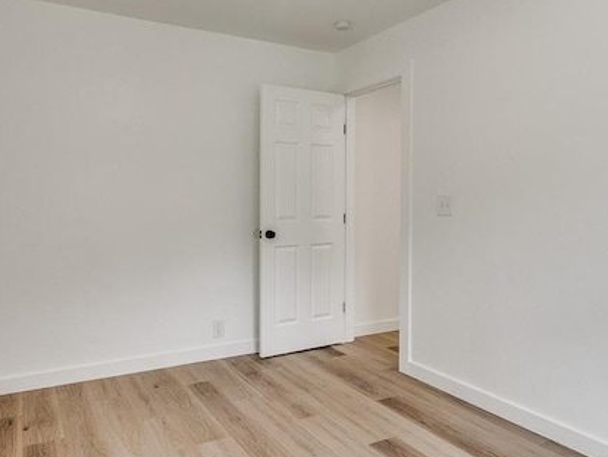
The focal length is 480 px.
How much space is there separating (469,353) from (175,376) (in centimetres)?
188

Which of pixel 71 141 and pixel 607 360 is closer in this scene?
pixel 607 360

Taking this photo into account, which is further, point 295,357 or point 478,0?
point 295,357

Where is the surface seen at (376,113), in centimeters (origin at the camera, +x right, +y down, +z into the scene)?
(65, -103, 425)

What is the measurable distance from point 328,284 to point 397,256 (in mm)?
892

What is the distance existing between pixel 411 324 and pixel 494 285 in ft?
2.40

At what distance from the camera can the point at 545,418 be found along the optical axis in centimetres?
247

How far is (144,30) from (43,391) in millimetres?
2434

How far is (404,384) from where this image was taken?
316 centimetres

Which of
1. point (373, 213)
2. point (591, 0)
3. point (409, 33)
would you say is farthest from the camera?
point (373, 213)

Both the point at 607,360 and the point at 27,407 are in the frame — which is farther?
the point at 27,407

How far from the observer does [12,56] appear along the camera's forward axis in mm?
2876

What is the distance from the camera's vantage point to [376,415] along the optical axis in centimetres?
271

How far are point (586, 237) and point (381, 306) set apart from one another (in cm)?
231

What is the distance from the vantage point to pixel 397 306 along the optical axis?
14.7 ft

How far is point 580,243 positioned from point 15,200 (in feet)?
10.3

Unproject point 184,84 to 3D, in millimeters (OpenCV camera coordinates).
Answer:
(-862, -1040, 3406)

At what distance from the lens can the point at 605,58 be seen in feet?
7.06

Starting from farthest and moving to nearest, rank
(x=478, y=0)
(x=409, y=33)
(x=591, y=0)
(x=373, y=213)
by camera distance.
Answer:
1. (x=373, y=213)
2. (x=409, y=33)
3. (x=478, y=0)
4. (x=591, y=0)

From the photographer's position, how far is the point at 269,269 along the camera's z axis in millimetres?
3602

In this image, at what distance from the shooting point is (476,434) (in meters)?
2.49

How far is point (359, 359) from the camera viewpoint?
12.0 ft

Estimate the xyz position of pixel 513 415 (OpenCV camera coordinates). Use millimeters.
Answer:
(1108, 983, 2616)
